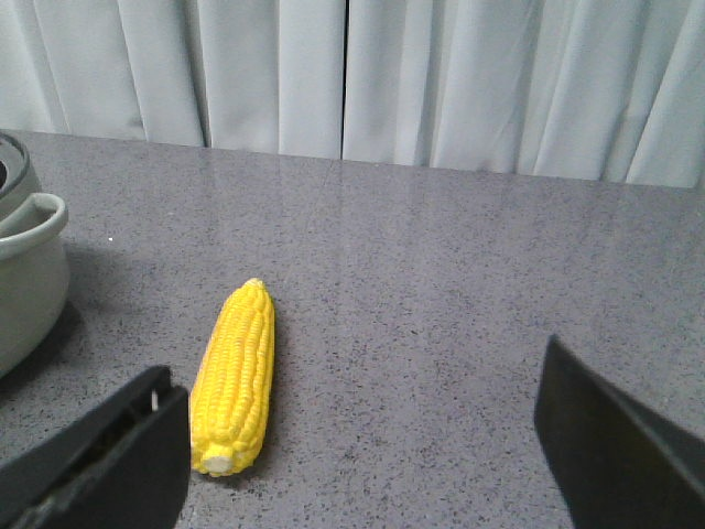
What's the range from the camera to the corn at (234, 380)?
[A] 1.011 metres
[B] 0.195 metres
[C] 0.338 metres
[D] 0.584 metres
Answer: C
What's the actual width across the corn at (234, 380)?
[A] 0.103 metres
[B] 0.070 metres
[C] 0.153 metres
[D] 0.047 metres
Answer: D
